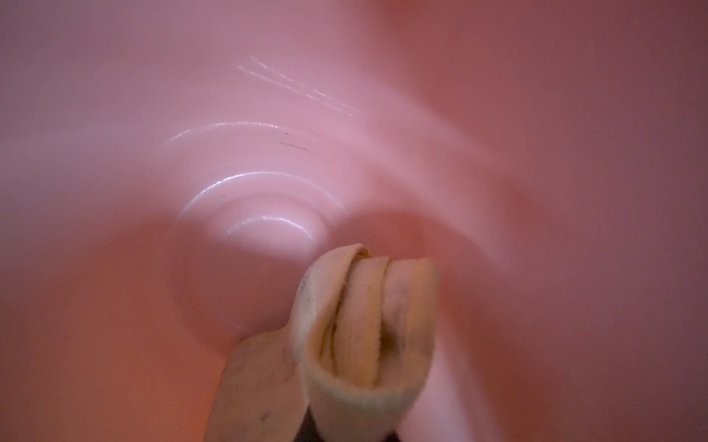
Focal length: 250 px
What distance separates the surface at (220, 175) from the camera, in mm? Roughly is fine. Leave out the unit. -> 97
